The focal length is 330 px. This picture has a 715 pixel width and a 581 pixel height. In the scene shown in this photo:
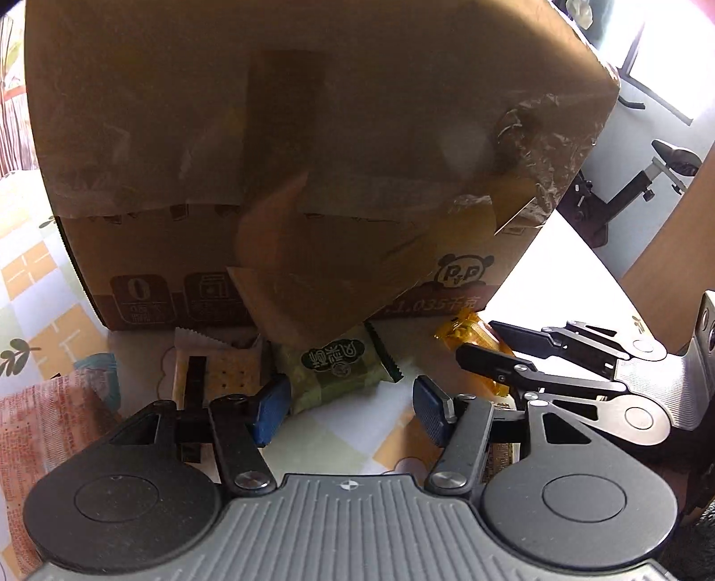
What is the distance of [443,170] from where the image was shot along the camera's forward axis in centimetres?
14.6

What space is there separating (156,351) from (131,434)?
0.419 ft

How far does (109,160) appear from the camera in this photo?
0.102m

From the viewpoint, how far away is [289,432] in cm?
17.5

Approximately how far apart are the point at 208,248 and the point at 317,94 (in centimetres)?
8.9

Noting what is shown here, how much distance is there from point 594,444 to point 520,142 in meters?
0.144

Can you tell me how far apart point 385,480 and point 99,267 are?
0.559 feet

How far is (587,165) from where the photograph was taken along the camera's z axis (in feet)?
4.164

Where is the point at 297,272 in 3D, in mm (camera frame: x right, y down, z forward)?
(-23, -13, 143)

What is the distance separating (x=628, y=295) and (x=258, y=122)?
3.610 feet

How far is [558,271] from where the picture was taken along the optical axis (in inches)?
13.93

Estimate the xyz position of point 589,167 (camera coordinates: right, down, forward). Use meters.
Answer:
(1.211, -0.686, 1.265)

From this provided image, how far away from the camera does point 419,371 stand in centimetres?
22.1

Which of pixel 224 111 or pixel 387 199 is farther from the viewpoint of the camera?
pixel 387 199

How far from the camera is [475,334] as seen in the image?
23.0cm

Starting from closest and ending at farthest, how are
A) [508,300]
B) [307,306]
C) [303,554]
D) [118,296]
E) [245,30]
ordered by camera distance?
[303,554] < [245,30] < [307,306] < [118,296] < [508,300]

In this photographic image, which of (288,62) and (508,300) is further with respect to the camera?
(508,300)

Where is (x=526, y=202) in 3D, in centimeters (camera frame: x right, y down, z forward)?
(8.4, -4.8, 13.8)

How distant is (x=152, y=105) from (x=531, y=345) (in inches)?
10.24

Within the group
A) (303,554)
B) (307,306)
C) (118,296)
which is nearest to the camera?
(303,554)

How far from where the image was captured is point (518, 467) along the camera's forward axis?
0.198 feet

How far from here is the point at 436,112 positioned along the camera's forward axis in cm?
12.2

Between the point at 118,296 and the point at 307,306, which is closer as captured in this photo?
the point at 307,306
